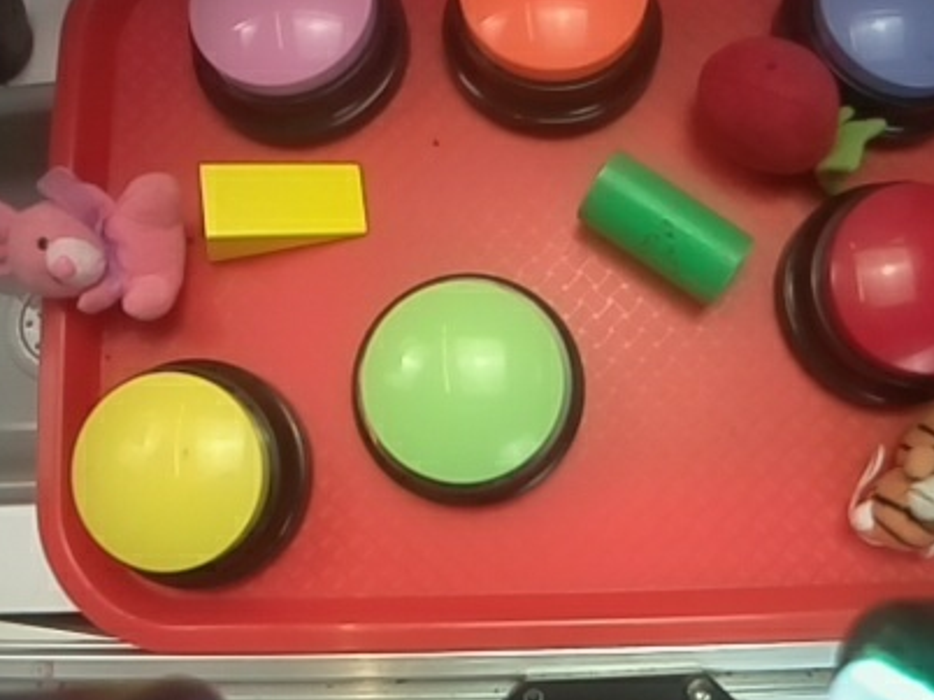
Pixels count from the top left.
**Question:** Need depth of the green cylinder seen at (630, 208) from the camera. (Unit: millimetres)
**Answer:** It's 269 millimetres away.

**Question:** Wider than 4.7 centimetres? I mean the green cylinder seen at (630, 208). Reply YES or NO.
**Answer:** NO.

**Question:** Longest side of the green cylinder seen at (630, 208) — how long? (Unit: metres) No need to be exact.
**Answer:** My estimate is 0.06 metres.

